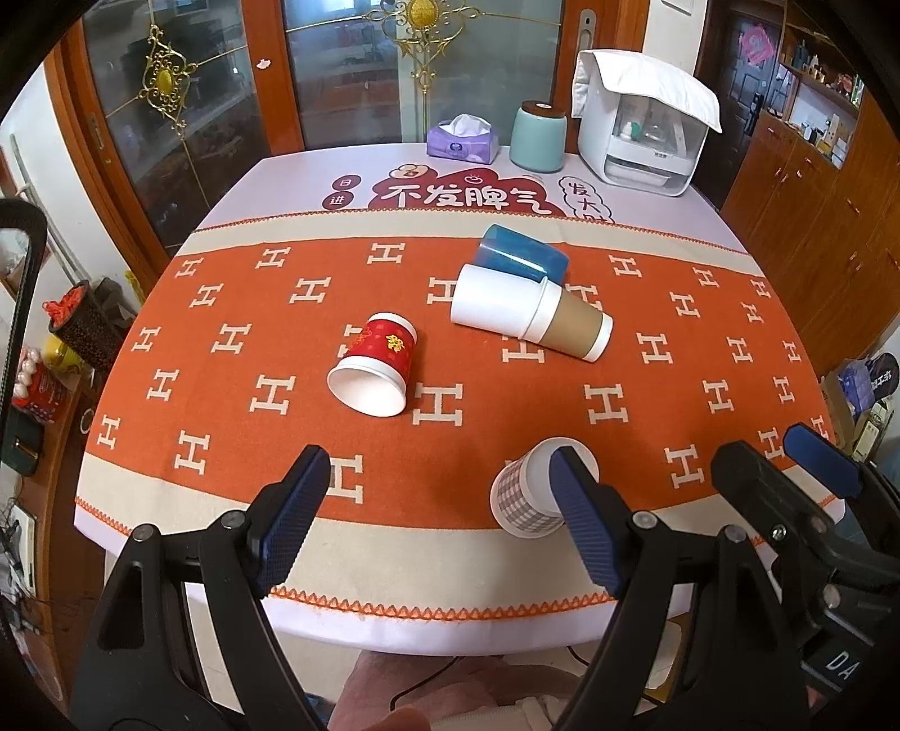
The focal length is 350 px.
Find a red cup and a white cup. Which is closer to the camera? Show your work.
Red cup: pixel (370, 377), depth ≈ 30.3 cm
White cup: pixel (492, 300), depth ≈ 34.8 cm
Compare the depths: 30.3 < 34.8
Closer to the camera: red cup
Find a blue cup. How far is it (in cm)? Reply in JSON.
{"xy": [511, 252], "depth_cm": 38.8}
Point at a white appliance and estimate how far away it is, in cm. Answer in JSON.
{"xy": [648, 117], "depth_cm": 49.7}
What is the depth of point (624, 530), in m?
0.073
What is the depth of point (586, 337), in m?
0.332
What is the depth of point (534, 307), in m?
0.334
